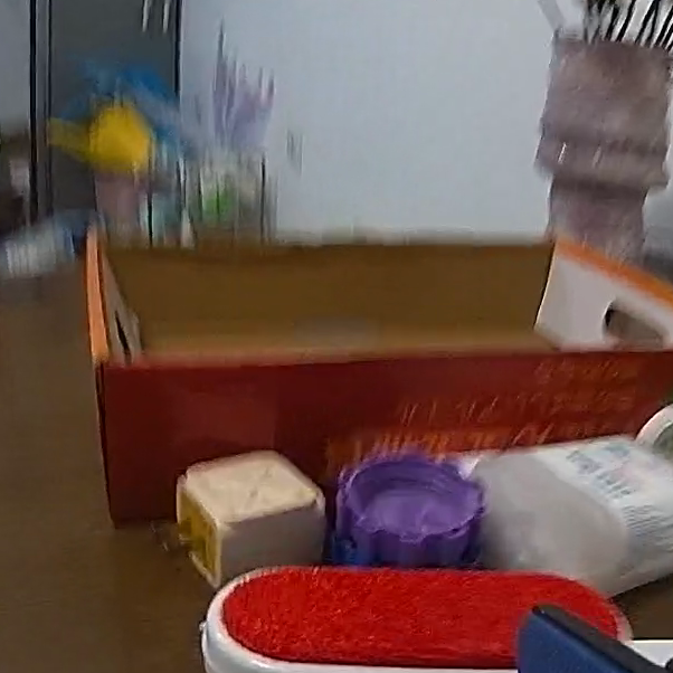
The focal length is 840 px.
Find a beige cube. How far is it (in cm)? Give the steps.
Location: (247, 503)
Edges: (178, 534), (322, 495)
Span in the image = √((322 − 178)² + (534 − 495)²) = 149 px
Physical span ≈ 5.5 cm
Distance from the camera = focal length × physical span / span in the image = 840 × 5.5 / 149 = 31.0 cm
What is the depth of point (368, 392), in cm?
33.4
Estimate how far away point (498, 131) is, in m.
1.28
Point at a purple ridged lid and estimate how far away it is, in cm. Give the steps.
Location: (410, 503)
Edges: (334, 505), (483, 513)
Span in the image = √((483 − 334)² + (513 − 505)²) = 149 px
Physical span ≈ 5.3 cm
Distance from the camera = focal length × physical span / span in the image = 840 × 5.3 / 149 = 29.9 cm
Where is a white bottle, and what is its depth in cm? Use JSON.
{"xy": [594, 509], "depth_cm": 27.4}
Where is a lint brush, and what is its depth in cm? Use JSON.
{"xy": [405, 650], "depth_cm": 22.5}
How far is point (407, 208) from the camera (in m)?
1.58
